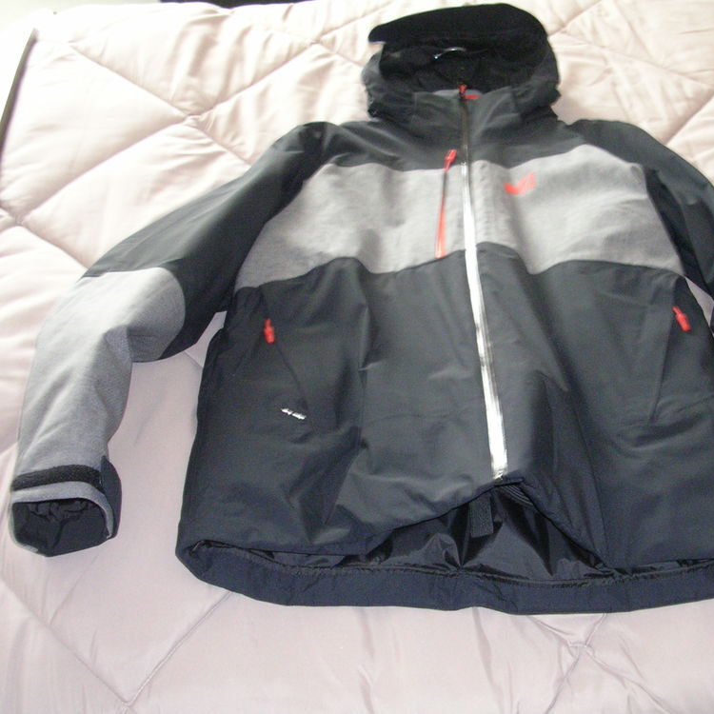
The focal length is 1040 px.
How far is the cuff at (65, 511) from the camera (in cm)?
107.5
